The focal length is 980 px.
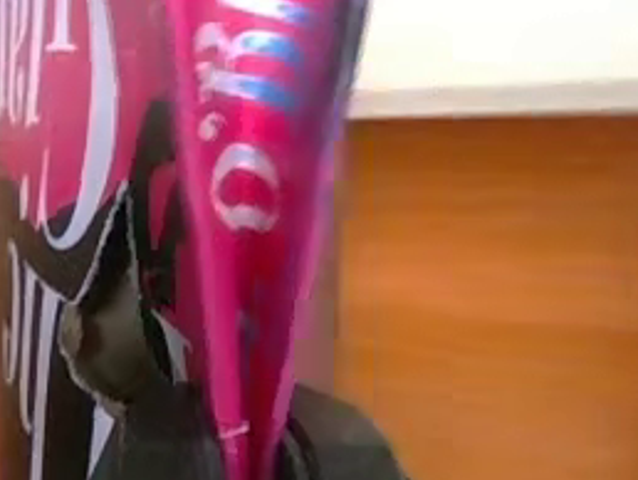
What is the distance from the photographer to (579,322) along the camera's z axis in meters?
0.293

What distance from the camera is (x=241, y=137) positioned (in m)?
0.083

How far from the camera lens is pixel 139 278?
9.9 cm

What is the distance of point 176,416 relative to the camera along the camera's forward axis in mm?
78

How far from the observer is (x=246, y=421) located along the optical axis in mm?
80

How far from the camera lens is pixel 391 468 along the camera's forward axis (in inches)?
2.98

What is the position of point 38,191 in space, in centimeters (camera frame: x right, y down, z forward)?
(-4.0, -0.7, 13.8)

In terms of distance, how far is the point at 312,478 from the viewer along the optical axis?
7.4 cm

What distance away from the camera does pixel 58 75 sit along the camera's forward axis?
127 mm

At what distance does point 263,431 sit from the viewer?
8.0 cm

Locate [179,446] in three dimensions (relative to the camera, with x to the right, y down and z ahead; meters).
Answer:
(-0.011, 0.016, 0.074)

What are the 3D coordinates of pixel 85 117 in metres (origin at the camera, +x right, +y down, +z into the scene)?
(-0.027, -0.015, 0.115)
